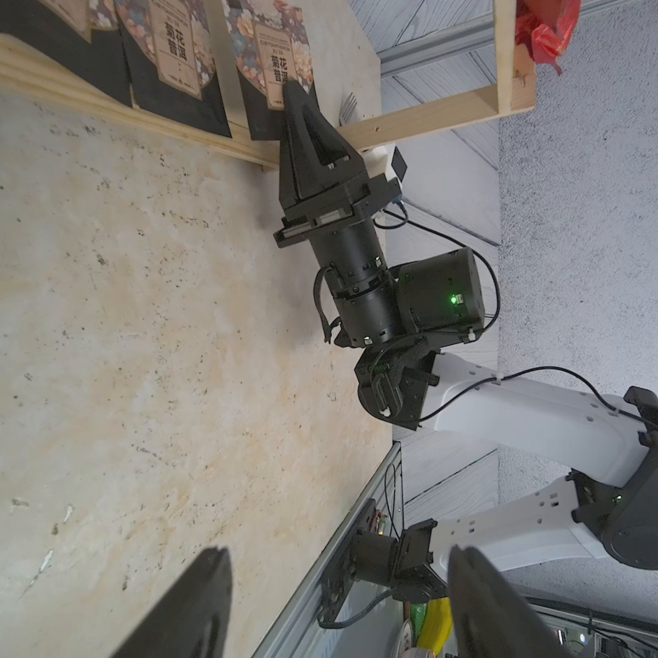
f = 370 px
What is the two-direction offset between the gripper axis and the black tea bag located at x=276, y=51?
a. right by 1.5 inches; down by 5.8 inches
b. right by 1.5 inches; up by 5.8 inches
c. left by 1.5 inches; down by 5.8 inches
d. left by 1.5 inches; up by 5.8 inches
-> d
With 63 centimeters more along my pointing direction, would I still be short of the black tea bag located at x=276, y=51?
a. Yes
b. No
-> b
